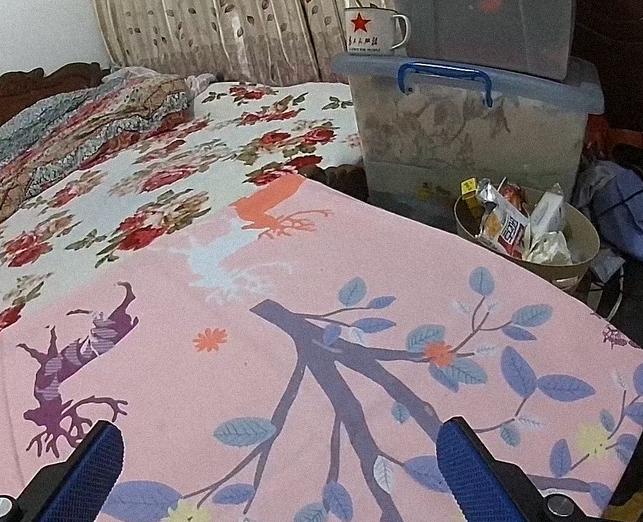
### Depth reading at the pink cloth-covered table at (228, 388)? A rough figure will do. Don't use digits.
Thirty-one centimetres

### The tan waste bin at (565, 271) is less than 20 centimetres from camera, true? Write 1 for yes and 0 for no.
0

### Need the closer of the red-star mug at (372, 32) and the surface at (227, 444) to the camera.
The surface at (227, 444)

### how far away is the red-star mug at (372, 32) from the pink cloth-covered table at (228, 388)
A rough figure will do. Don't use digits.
Sixty centimetres

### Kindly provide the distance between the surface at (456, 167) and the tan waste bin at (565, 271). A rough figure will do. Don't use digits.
Twenty-nine centimetres

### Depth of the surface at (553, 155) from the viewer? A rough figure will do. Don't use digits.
Fifty-two centimetres

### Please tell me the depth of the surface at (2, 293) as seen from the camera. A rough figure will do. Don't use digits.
Sixty-four centimetres

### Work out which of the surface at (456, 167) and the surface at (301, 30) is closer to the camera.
The surface at (456, 167)

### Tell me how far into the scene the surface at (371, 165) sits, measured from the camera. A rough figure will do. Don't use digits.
Seventy-seven centimetres

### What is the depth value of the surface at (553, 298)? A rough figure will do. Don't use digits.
Thirty-five centimetres

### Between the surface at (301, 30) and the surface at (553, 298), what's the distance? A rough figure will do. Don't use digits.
One hundred forty centimetres

